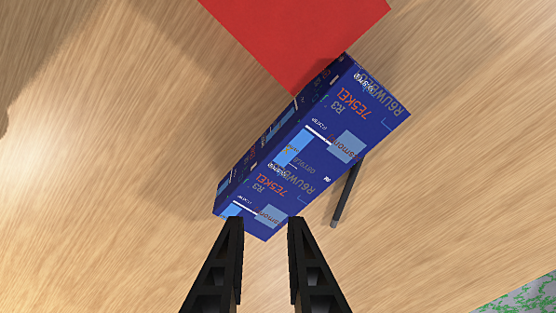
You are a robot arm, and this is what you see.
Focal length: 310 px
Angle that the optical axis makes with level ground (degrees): 57
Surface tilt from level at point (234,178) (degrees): 90
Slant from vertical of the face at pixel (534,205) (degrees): 90
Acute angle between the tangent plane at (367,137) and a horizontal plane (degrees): 0
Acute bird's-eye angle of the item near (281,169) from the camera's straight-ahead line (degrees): 43
